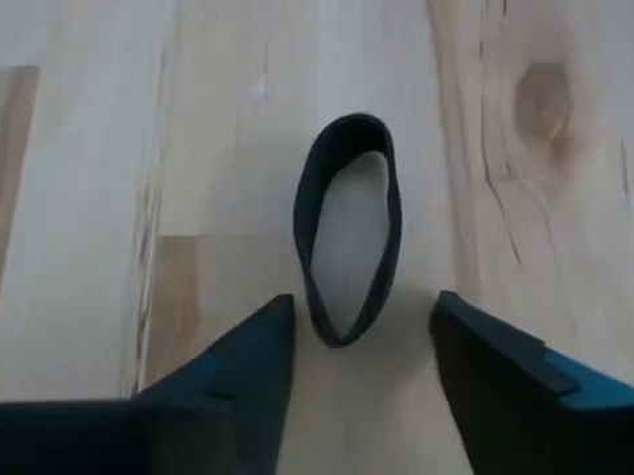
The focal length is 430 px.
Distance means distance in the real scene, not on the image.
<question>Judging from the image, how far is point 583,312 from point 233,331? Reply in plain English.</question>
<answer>3.5 in or so.</answer>
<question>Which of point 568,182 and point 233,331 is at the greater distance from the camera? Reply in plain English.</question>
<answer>It's point 568,182.</answer>
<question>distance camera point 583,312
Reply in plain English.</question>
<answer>Somewhere near 4.2 in.</answer>
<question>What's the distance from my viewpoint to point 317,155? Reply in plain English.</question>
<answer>I'd estimate 4.5 in.</answer>
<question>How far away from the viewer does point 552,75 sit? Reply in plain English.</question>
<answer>Maybe 4.8 in.</answer>
